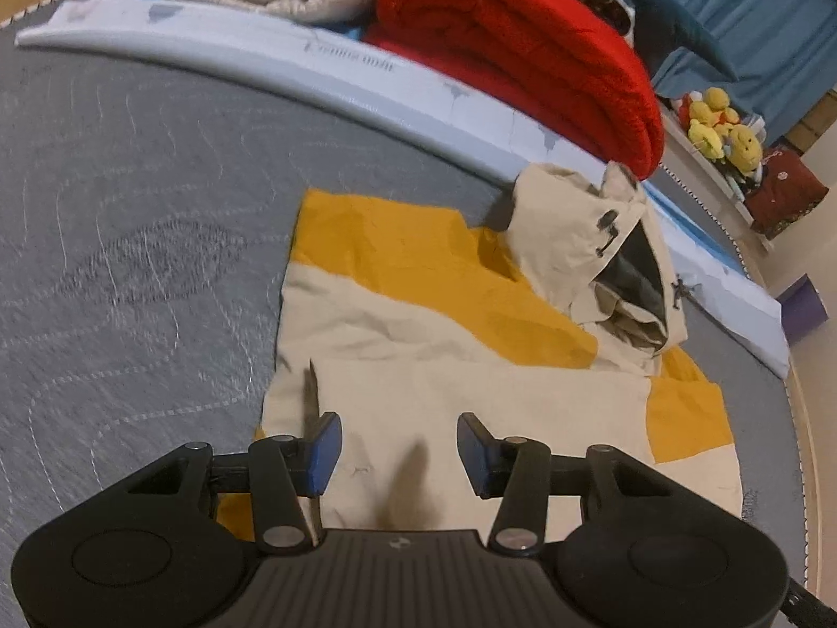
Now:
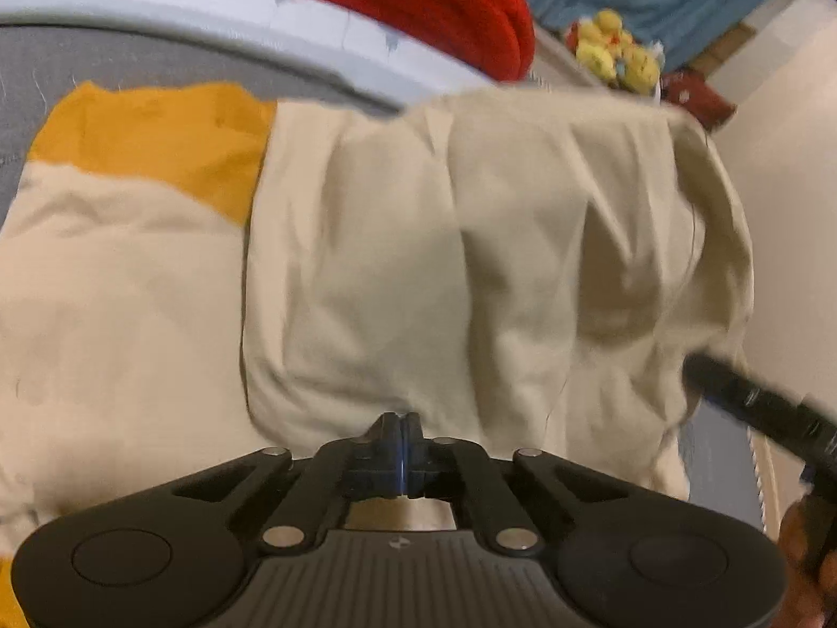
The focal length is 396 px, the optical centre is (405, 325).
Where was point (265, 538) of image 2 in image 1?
on the gripper
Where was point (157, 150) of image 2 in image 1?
[412, 273]
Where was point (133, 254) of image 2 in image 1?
[414, 354]
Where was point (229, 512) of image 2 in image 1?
on the gripper
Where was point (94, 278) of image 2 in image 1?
[388, 367]
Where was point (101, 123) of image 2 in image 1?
[368, 244]
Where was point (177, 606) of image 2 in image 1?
on the gripper
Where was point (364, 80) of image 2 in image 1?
hidden
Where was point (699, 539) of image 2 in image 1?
on the gripper
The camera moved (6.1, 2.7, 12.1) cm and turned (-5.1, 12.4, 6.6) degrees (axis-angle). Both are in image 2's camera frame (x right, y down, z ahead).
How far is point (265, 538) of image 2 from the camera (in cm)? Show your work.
Same point in image 1: it moves with the camera, so can't triangulate
Estimated depth: about 5.9 cm
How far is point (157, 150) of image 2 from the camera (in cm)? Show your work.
Same point in image 1: (412, 273)
Lens distortion: too large to triangulate
Estimated depth: about 15.2 cm
